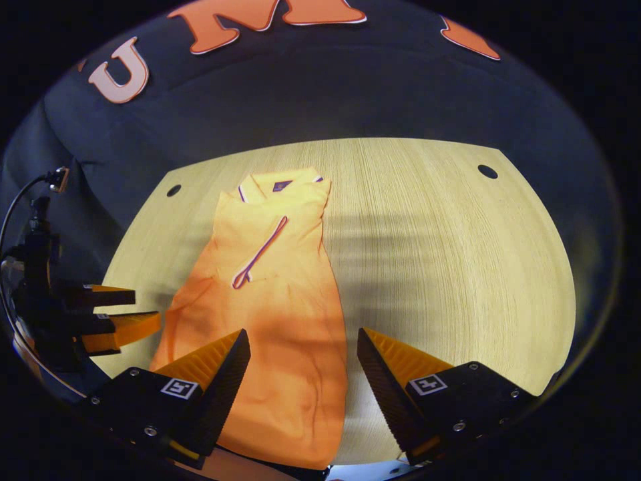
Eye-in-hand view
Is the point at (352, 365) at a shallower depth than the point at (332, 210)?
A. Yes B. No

A

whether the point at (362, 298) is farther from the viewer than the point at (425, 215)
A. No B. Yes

A

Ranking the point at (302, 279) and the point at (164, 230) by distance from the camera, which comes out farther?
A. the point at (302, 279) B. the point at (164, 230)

B

